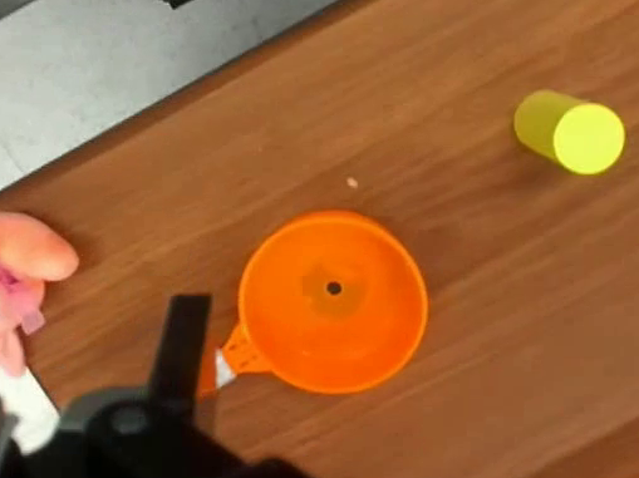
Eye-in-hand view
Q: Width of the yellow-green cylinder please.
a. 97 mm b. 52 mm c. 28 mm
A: c. 28 mm
